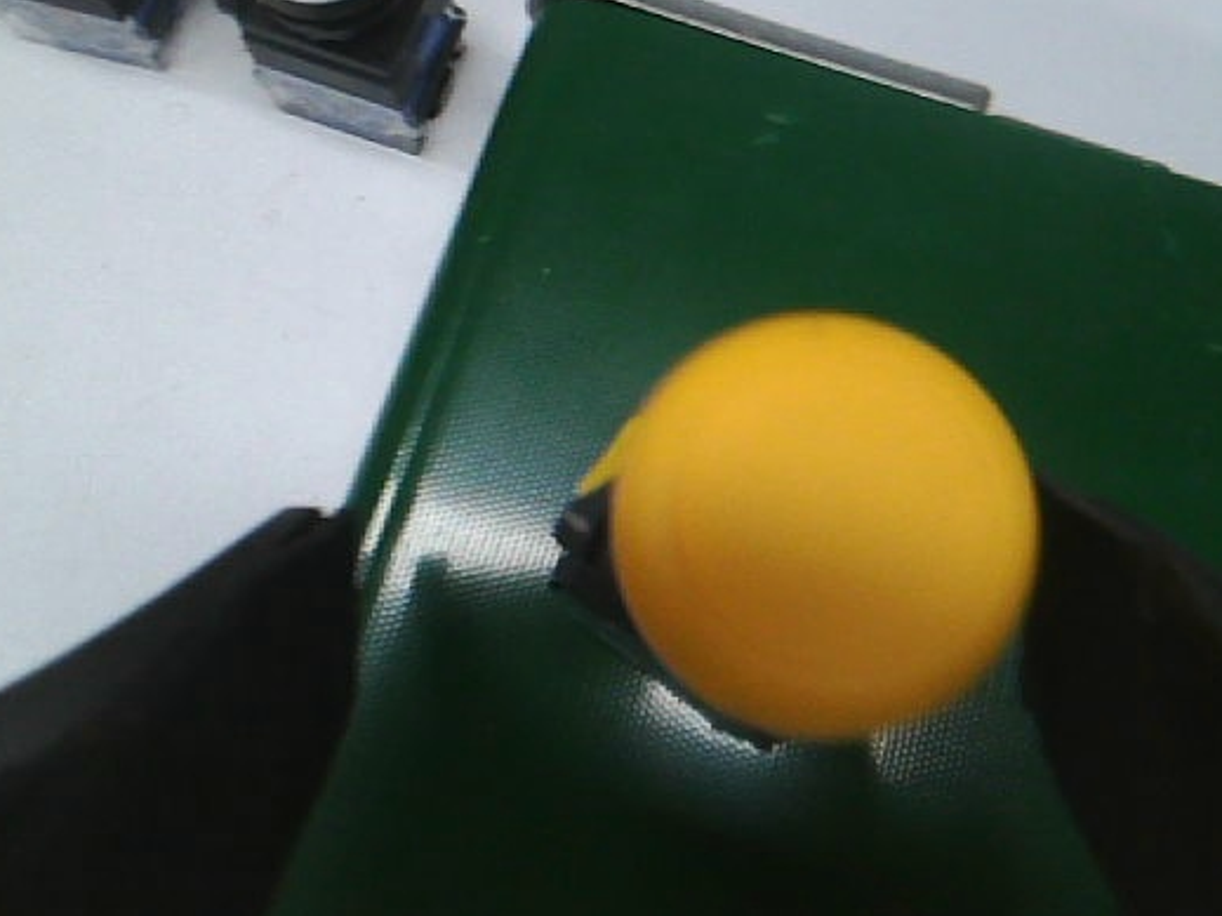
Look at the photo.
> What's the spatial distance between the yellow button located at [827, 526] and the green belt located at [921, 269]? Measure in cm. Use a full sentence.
The straight-line distance between the yellow button and the green belt is 9.2 centimetres.
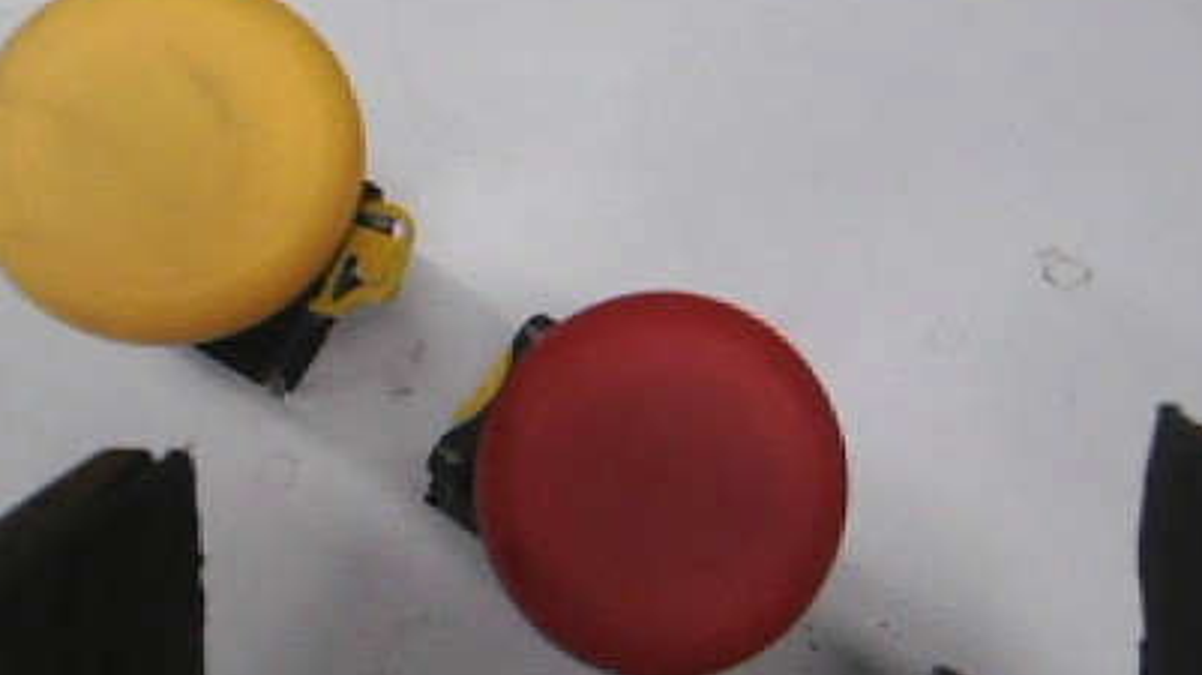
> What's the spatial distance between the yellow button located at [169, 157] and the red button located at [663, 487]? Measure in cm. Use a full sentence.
The straight-line distance between the yellow button located at [169, 157] and the red button located at [663, 487] is 6.0 centimetres.
